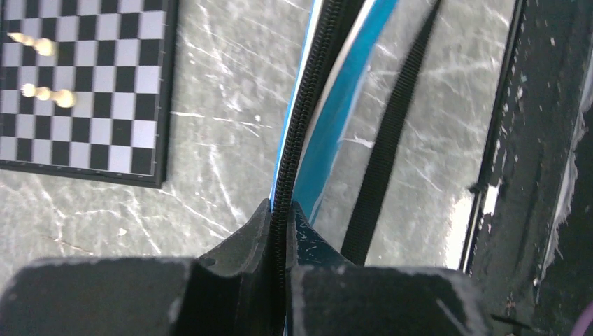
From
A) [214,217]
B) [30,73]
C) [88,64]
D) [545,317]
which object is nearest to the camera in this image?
[545,317]

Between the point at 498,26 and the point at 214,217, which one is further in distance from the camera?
the point at 214,217

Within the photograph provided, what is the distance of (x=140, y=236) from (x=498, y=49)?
1.615ft

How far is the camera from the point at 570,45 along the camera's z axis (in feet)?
0.949

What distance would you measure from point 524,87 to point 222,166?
0.345m

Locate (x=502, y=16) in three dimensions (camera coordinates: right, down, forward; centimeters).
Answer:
(21.2, -15.7, 30.6)

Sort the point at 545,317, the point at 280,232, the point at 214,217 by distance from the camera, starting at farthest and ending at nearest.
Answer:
the point at 214,217 → the point at 545,317 → the point at 280,232

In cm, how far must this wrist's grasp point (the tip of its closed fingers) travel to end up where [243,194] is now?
24.0

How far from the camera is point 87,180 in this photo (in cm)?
44.7

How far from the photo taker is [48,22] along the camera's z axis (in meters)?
0.437

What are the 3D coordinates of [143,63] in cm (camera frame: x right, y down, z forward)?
(-20.1, -14.0, 39.5)

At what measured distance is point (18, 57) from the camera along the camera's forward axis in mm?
453

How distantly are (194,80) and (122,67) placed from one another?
103mm

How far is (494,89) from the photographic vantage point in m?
0.308

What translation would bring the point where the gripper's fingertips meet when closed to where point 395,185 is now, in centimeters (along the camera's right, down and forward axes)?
(11.7, -0.1, 18.5)

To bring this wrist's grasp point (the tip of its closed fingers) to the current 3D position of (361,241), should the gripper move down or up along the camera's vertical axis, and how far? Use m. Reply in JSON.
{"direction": "down", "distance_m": 0.064}

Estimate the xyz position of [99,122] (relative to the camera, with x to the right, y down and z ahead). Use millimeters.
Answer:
(-271, -66, 414)

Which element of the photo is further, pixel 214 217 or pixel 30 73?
pixel 30 73

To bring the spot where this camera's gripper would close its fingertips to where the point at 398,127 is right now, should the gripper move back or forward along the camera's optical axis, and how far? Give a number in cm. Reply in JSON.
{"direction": "forward", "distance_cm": 18.4}

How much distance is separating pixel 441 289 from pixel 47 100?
0.569m

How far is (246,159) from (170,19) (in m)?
0.206

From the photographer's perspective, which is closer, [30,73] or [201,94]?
[201,94]

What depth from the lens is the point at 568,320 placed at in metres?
0.289

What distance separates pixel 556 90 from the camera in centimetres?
29.2

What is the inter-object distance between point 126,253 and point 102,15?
13.10 inches

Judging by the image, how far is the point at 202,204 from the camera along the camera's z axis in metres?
0.397

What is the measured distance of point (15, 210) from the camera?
48.5 centimetres
